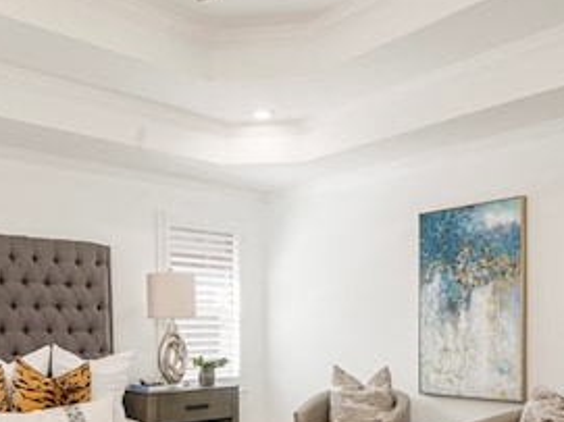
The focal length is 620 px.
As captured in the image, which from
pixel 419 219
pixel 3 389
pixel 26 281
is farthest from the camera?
pixel 419 219

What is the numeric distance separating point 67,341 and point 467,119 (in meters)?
2.84

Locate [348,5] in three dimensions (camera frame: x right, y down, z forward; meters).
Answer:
(0.33, -1.07, 3.57)

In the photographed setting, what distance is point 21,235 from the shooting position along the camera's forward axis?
396 cm

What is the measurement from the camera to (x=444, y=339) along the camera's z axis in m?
4.37

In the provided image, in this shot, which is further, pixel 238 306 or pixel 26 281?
pixel 238 306

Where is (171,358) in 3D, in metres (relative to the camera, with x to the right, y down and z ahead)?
(-0.82, 1.09, 4.45)

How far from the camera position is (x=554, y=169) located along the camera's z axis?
4121mm

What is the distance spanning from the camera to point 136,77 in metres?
3.67

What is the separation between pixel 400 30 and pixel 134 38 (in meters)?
1.39

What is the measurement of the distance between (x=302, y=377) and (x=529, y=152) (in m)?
2.41

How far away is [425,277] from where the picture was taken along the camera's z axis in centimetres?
453

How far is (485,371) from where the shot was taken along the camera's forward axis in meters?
4.14

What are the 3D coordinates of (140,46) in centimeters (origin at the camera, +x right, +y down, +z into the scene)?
(-78, -87, 345)

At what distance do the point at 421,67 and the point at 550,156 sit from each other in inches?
40.5

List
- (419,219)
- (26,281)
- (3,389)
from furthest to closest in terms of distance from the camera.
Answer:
(419,219)
(26,281)
(3,389)

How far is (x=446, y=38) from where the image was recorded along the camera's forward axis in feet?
11.4

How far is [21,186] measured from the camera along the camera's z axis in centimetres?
408

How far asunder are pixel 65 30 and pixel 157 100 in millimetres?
1016

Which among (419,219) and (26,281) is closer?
(26,281)

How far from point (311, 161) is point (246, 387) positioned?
202cm

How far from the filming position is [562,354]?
154 inches
